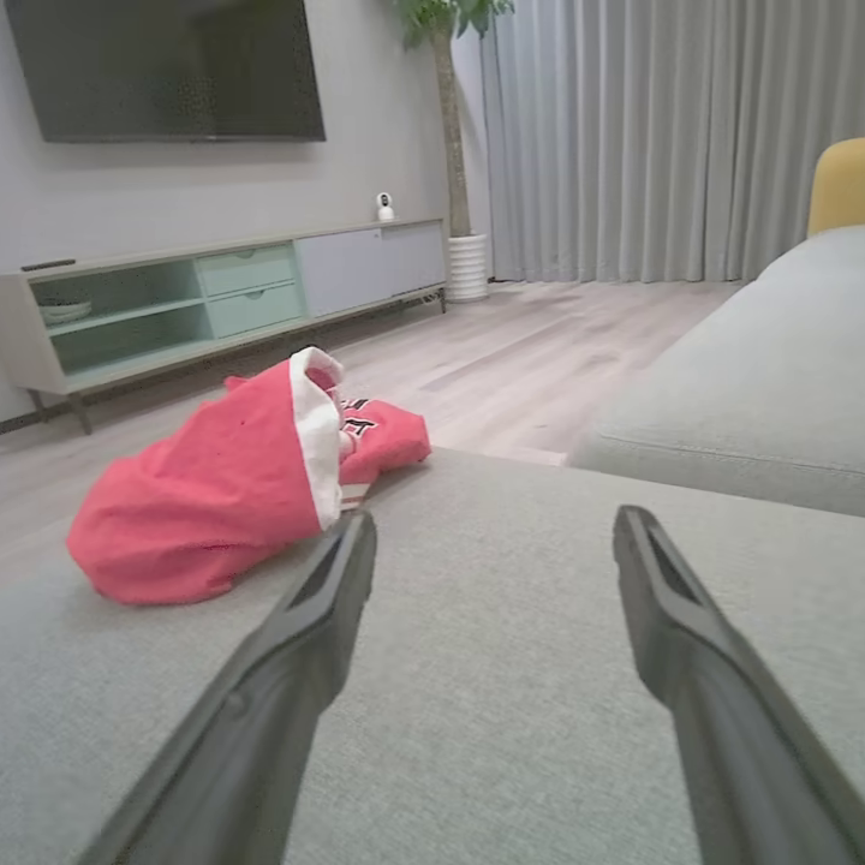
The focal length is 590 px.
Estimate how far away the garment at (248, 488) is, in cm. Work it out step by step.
Actual span ~ 10.3 cm
Edges: (194, 413), (290, 547)
Span in pixels = sqrt((290 - 194)**2 + (547 - 413)**2) = 165 px
Depth = focal length * actual span / span in pixels = 590 * 10.3 / 165 = 36.8 cm
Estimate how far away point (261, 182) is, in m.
2.618
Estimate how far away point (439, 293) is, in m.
3.407
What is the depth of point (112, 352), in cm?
205.1
